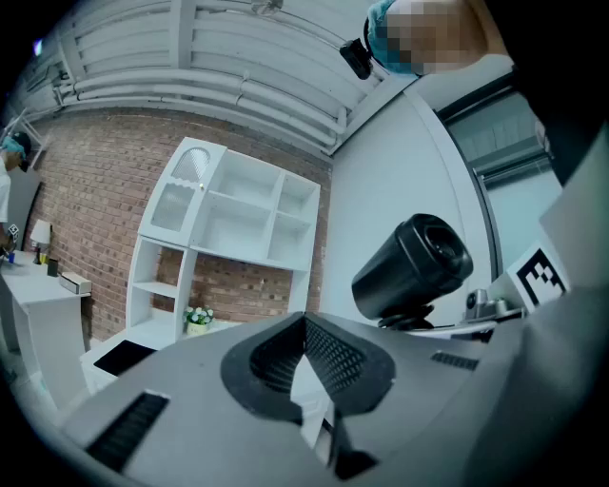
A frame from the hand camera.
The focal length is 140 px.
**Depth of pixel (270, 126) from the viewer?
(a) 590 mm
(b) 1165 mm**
(b)

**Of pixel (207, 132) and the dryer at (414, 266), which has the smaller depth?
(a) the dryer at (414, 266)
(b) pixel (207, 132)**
(a)

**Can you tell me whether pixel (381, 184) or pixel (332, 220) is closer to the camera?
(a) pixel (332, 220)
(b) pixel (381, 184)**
(b)

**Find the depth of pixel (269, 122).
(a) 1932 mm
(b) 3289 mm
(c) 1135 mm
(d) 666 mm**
(c)

